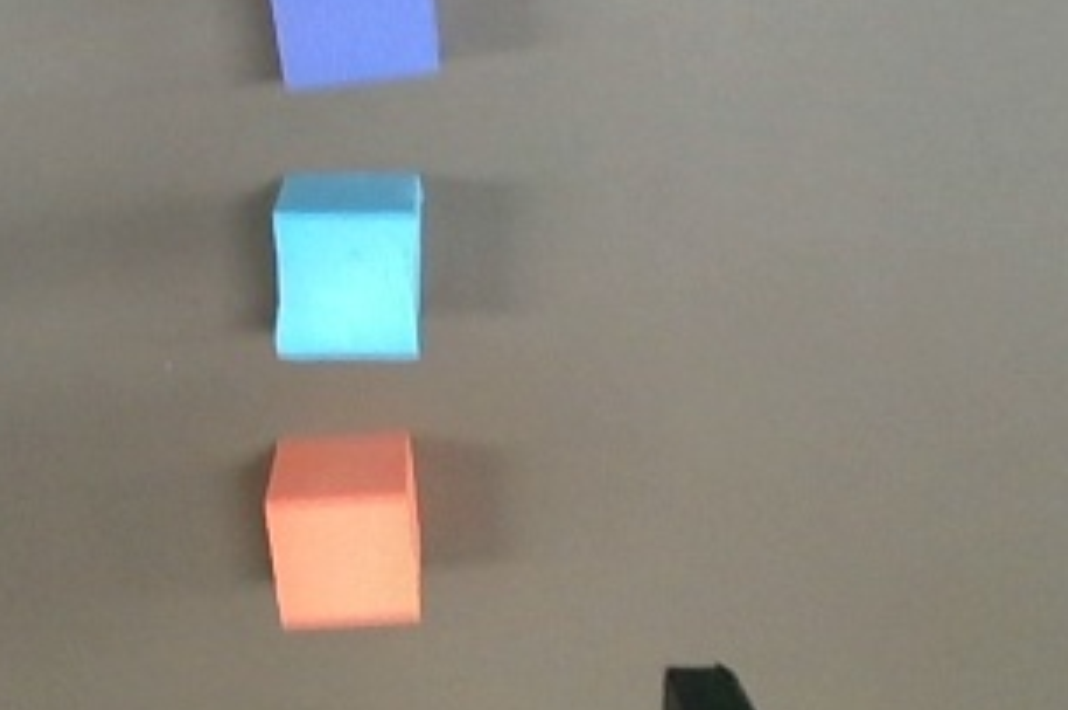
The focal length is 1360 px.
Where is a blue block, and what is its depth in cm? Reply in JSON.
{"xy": [351, 229], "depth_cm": 55.2}
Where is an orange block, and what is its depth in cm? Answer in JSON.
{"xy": [341, 491], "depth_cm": 58.9}
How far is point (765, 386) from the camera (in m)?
0.62
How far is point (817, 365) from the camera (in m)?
0.61
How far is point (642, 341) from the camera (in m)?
0.61
